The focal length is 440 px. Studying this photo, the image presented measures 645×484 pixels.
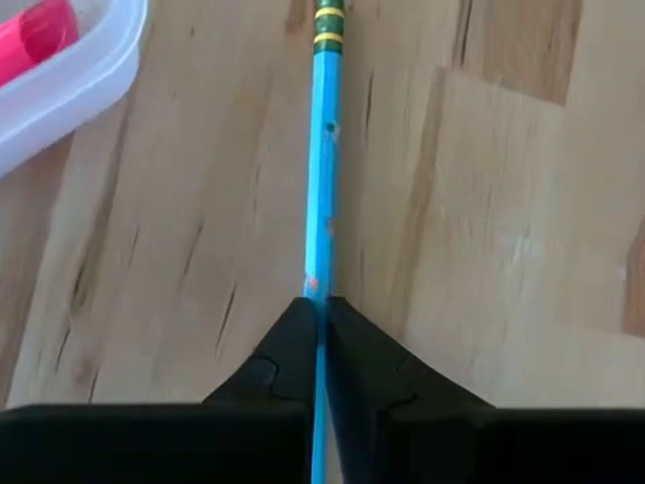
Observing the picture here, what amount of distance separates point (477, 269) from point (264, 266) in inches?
1.97

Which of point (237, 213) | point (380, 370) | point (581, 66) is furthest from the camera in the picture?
point (581, 66)

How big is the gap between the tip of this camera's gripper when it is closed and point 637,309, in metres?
0.079

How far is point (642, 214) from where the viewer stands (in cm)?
11.6

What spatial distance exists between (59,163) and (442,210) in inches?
3.25

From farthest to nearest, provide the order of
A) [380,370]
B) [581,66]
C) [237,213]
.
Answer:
1. [581,66]
2. [237,213]
3. [380,370]

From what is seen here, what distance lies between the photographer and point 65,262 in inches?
3.23

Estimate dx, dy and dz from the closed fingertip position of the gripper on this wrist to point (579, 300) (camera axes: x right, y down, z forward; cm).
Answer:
(6.3, -0.6, 0.2)

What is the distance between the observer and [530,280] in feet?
0.355

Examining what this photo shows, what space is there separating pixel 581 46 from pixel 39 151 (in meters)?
0.126

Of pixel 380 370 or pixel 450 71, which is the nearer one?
pixel 380 370

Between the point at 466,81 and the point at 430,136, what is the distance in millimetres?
16

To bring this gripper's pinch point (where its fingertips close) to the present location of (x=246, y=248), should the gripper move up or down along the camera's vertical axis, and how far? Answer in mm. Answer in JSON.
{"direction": "up", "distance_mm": 19}

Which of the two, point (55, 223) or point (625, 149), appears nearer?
point (55, 223)

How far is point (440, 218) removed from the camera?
103mm

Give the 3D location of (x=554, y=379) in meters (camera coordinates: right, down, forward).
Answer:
(0.056, 0.034, 0.110)

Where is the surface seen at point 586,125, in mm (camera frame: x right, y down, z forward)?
(64, -28, 112)

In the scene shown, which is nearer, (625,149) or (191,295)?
(191,295)

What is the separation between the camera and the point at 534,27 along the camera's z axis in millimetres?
109

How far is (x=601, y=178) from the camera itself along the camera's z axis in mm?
113

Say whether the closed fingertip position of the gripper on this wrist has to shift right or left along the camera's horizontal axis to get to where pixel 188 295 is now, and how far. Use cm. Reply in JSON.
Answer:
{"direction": "left", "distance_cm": 2.8}

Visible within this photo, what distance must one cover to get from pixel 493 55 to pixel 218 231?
7.7cm

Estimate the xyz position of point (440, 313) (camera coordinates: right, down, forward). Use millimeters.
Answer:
(27, 17, 103)

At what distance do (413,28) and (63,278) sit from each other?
0.309 ft

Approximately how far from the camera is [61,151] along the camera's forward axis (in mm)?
82

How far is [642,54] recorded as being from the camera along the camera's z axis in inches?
4.59

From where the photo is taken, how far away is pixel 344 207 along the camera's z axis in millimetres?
100
